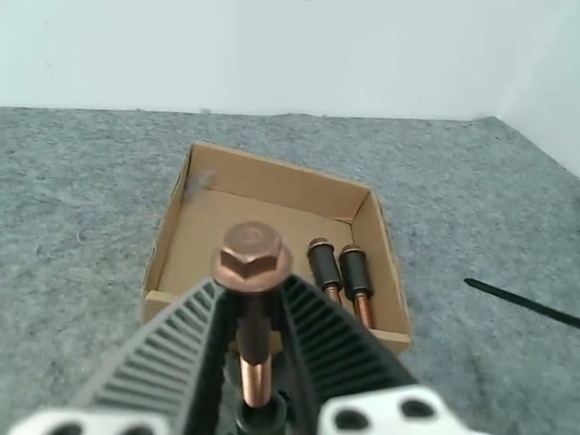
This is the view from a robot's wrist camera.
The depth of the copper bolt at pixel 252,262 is 11 centimetres.
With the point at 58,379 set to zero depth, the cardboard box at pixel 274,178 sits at 16 centimetres.
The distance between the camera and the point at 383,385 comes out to 8 centimetres.
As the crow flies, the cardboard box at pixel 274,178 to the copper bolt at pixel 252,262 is 27 centimetres.
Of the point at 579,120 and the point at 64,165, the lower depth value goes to the point at 64,165.
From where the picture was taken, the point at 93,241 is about 29 centimetres away.
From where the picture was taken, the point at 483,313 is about 35 centimetres away.
